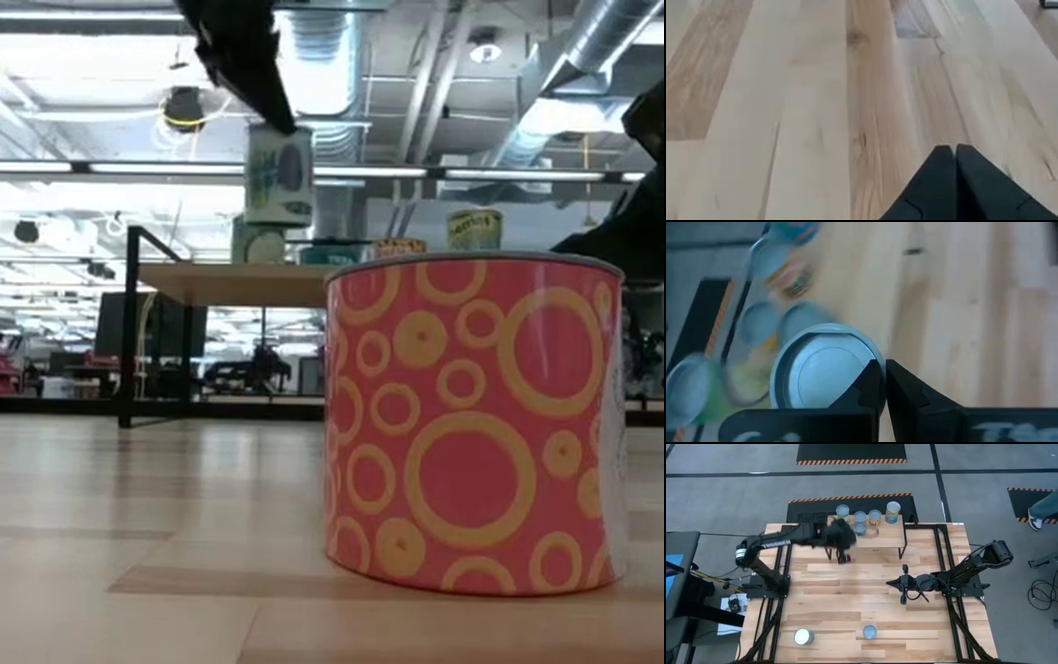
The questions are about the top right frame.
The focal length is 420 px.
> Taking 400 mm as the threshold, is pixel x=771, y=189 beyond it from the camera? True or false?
false
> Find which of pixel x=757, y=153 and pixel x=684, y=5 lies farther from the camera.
pixel x=684, y=5
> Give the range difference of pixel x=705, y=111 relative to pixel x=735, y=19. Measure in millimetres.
approximately -93 mm
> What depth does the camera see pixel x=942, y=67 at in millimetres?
approximately 322 mm
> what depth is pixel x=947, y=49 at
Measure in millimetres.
approximately 341 mm
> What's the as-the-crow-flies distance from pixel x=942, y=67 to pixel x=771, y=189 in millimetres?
approximately 159 mm
